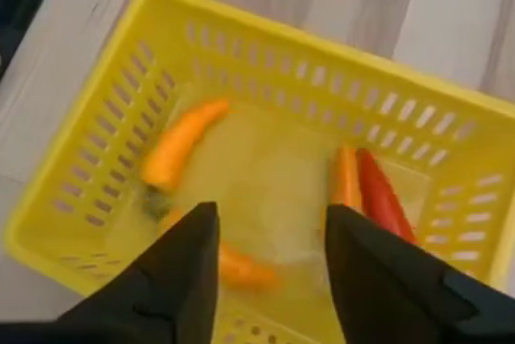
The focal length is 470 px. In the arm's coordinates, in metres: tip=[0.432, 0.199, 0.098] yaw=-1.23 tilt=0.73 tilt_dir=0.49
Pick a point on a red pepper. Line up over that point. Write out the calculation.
Red pepper: at (383, 209)
Going straight down, the gripper lands at: (283, 267)
Gap right in the image ≈ 0.041 m
Gap up in the image ≈ 0.020 m
Image right, in the arm's axes = (cos(yaw), sin(yaw)) = (cos(-1.23), sin(-1.23)) = (0.334, -0.942)
Image up, in the arm's axes = (-sin(yaw), cos(yaw)) = (0.942, 0.334)
Move = gap right × image right + gap up × image up = 0.041 × (0.334, -0.942) + 0.020 × (0.942, 0.334) = (0.033, -0.032) m
Goal = tip + move = (0.432, 0.199) + (0.033, -0.032) = (0.465, 0.167) m
Distance to move = √(0.033² + (-0.032)²) = 0.046 m
Lined up already (within 0.02 m)? 0.046 ≥ 0.02, so no
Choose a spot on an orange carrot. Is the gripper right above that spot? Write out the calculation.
Orange carrot: at (164, 163)
Going straight down, the gripper lands at: (283, 267)
Gap right in the image ≈ -0.049 m
Gap up in the image ≈ 0.042 m
Image right, in the arm's axes = (cos(yaw), sin(yaw)) = (cos(-1.23), sin(-1.23)) = (0.334, -0.942)
Image up, in the arm's axes = (-sin(yaw), cos(yaw)) = (0.942, 0.334)
Move = gap right × image right + gap up × image up = -0.049 × (0.334, -0.942) + 0.042 × (0.942, 0.334) = (0.023, 0.060) m
Goal = tip + move = (0.432, 0.199) + (0.023, 0.060) = (0.455, 0.259) m
Distance to move = √(0.023² + 0.060²) = 0.064 m
Lined up (within 0.02 m)? 0.064 ≥ 0.02, so no
